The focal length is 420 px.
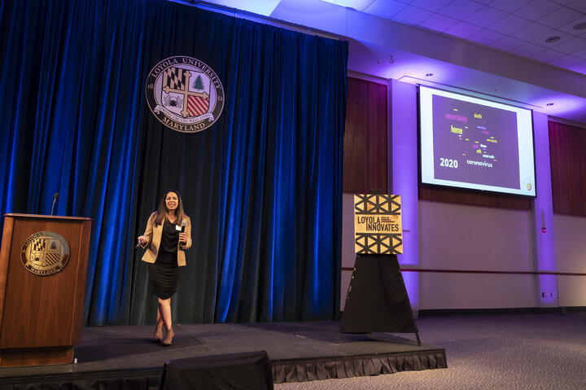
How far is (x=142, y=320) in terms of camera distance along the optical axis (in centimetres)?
450

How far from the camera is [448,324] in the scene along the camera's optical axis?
5867 mm

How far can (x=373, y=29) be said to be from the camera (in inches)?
243

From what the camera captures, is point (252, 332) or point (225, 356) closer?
point (225, 356)

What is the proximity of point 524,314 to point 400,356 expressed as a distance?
5.34 m

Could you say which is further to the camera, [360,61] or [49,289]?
[360,61]

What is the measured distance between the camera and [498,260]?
7.56 metres

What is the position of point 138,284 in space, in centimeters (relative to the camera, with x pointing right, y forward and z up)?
(-166, 456, -96)

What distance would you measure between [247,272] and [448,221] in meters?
3.87

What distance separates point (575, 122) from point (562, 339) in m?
5.72

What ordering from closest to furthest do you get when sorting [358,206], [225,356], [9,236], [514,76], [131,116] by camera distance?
[225,356] → [9,236] → [358,206] → [131,116] → [514,76]

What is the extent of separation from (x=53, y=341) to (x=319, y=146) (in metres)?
3.90

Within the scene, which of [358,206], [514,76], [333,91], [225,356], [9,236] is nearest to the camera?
[225,356]

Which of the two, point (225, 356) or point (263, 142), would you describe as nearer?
point (225, 356)

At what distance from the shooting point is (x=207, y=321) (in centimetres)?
476

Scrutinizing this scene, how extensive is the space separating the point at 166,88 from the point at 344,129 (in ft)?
8.32

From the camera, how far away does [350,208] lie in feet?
21.3

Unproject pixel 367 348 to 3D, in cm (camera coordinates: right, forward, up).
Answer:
(60, 341, -123)

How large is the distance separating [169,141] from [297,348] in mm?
2810

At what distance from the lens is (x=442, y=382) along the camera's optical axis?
2.97 m

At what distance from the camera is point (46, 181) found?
14.0 ft

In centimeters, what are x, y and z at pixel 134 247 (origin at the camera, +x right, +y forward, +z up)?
(-169, 453, -56)

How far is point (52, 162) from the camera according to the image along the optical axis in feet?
14.2
